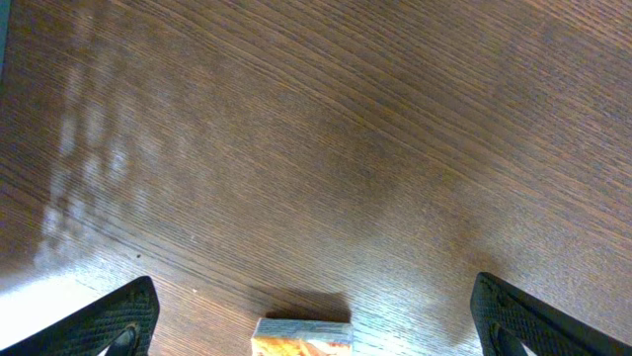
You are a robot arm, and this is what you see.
1. The packet sideways from the fingers: how far?
1.1 cm left
2. In the wrist cam view, is the packet up or down from where the gripper points, and by how much?
13.4 cm down
3. What's the approach distance from the fingertips to the packet?
8.5 cm
